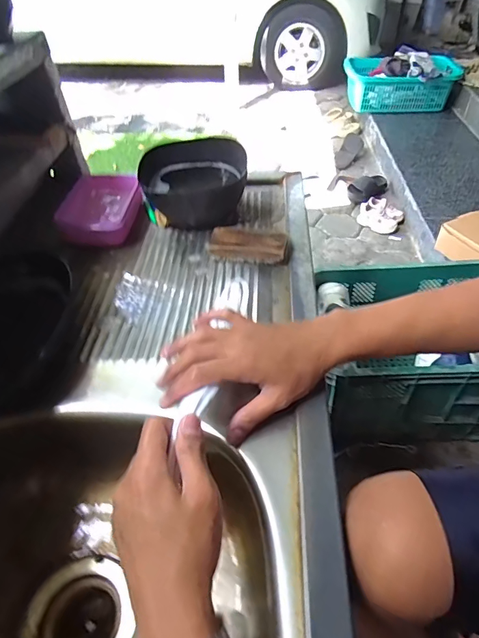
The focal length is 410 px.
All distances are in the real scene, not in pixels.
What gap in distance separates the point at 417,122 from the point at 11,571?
2.66 meters

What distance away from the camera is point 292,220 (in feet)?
2.01

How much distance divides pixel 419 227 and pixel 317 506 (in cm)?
160.6

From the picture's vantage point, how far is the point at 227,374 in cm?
37.1

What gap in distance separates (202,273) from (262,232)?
0.10 m

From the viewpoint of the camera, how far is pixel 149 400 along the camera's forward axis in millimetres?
428

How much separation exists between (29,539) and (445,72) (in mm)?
2859

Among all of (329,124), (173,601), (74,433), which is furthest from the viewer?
(329,124)

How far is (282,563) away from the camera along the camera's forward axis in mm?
320

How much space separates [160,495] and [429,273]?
1.00m

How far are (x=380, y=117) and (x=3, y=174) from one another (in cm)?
241.0

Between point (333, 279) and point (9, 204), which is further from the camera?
point (333, 279)

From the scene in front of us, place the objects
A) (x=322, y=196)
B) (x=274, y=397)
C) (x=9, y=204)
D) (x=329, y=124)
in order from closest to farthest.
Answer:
(x=274, y=397) → (x=9, y=204) → (x=322, y=196) → (x=329, y=124)

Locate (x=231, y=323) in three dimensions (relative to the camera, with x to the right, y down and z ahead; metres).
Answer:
(-0.008, 0.004, 0.425)

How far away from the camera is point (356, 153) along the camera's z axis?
2.31m

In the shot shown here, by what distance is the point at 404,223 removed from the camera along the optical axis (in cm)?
179.7

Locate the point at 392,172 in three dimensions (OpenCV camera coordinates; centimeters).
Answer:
(75.8, -72.5, 196.9)

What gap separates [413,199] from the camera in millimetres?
1688

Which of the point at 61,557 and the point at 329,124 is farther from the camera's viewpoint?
the point at 329,124

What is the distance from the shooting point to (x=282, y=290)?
523mm

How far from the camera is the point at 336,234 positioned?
181.5 cm

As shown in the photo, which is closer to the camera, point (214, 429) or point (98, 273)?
point (214, 429)

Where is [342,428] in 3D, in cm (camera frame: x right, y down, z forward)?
(26.0, 27.5, 102.4)
